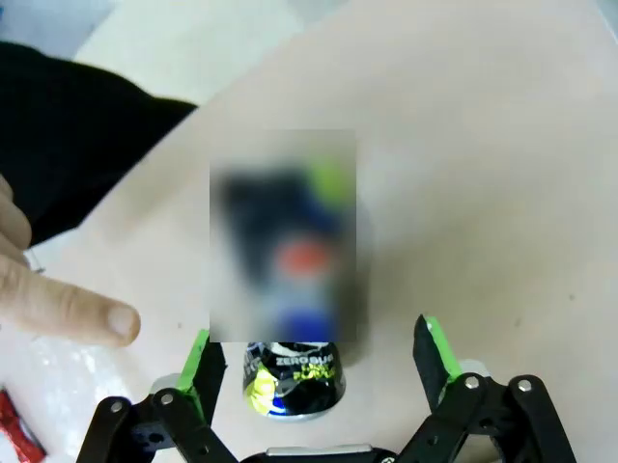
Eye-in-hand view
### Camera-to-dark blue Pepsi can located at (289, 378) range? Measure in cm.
Roughly 14.1 centimeters.

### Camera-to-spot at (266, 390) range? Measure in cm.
Roughly 14.2 centimeters.

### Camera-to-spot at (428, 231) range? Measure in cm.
Roughly 16.2 centimeters.

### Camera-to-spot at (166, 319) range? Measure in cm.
Roughly 21.3 centimeters.

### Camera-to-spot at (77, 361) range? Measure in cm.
Roughly 25.4 centimeters.

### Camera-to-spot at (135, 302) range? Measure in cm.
Roughly 21.8 centimeters.

